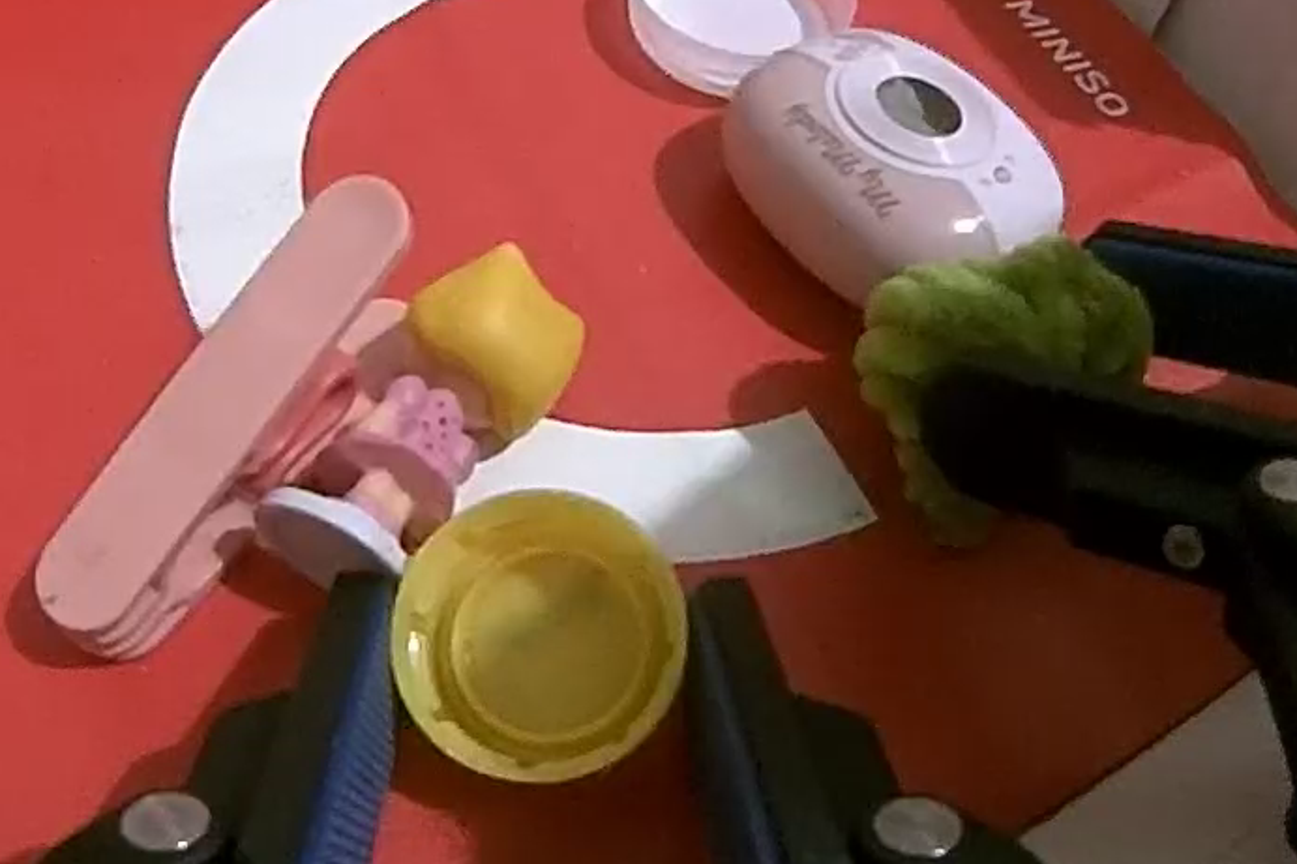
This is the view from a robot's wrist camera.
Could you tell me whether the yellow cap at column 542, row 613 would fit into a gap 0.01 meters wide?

no

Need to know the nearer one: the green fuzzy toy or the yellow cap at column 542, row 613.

the yellow cap

